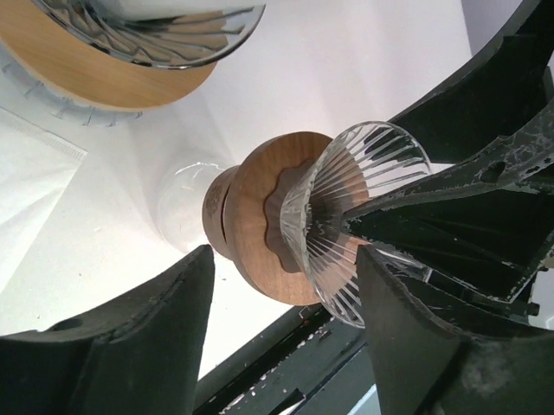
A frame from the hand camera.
In camera coordinates, the surface at (x=513, y=177) has a depth of 114 millimeters.
The surface at (x=471, y=114) sits deeper in the scene than the surface at (x=422, y=354), by 104 millimeters.
Measured in 3D, the distance from the surface at (x=302, y=303) to the surface at (x=237, y=22) is 149 millimeters.
Between the surface at (x=302, y=303) and the surface at (x=237, y=22), the one more in the foreground is the surface at (x=237, y=22).
The estimated distance from the surface at (x=471, y=114) to the surface at (x=56, y=158) is 268 millimeters.
Depth-wise, of the surface at (x=56, y=158) and the surface at (x=309, y=234), the nearer is the surface at (x=309, y=234).
The vector from the surface at (x=513, y=177) to the surface at (x=309, y=234) has a length of 131 millimeters.
